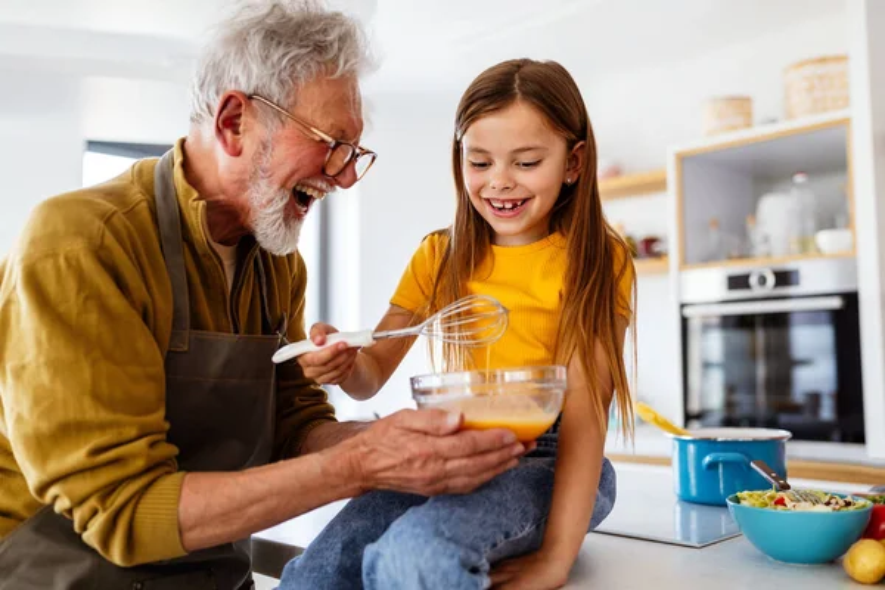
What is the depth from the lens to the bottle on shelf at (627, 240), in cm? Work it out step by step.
Edge pixels: (616, 222), (638, 256)
Physical size across the line of sight ≈ 19.2 cm
Size in the image = √((638 - 616)² + (256 - 222)²) = 40 px
Focal length ≈ 830 px
Depth = focal length × physical size / size in the image = 830 × 19.2 / 40 = 398.4 cm
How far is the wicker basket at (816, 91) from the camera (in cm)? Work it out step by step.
Edge pixels: (783, 87), (849, 87)
Physical size across the line of sight ≈ 24.0 cm
Size in the image = 849 - 783 = 66 px
Depth = focal length × physical size / size in the image = 830 × 24.0 / 66 = 301.8 cm
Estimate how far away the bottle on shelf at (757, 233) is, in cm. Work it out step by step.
Edge pixels: (755, 215), (761, 256)
Physical size across the line of sight ≈ 16.6 cm
Size in the image = √((761 - 755)² + (256 - 215)²) = 41 px
Depth = focal length × physical size / size in the image = 830 × 16.6 / 41 = 336.0 cm
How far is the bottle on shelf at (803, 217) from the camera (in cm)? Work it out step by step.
Edge pixels: (802, 172), (805, 253)
Physical size across the line of sight ≈ 30.8 cm
Size in the image = √((805 - 802)² + (253 - 172)²) = 81 px
Depth = focal length × physical size / size in the image = 830 × 30.8 / 81 = 315.6 cm
